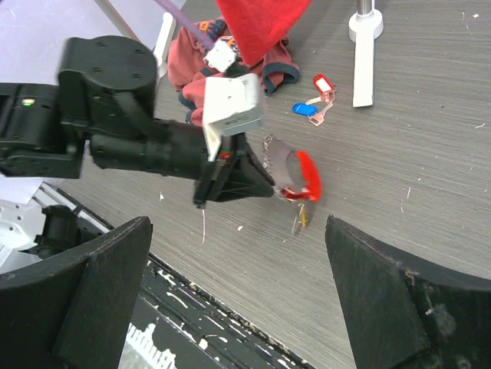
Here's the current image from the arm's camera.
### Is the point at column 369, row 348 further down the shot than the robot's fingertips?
Yep.

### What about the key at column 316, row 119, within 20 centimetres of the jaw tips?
Nope.

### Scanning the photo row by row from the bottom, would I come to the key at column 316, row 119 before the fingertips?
Nope.

